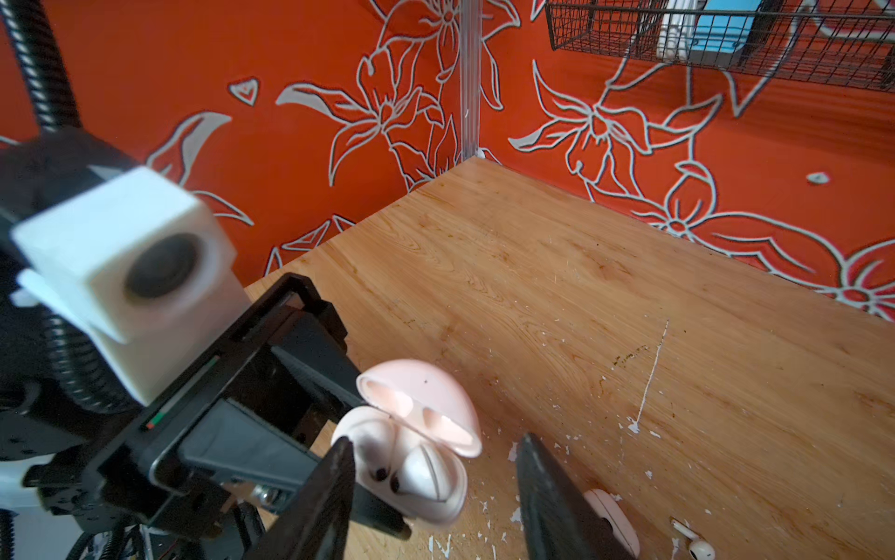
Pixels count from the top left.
Tell me how to nudge the arm so it's aiming right at the open pink case at pixel (436, 395).
left 1 mm / up 7 mm
How far must I push the gripper forward so the fingertips line up with the open pink case at pixel (436, 395)?
15 mm
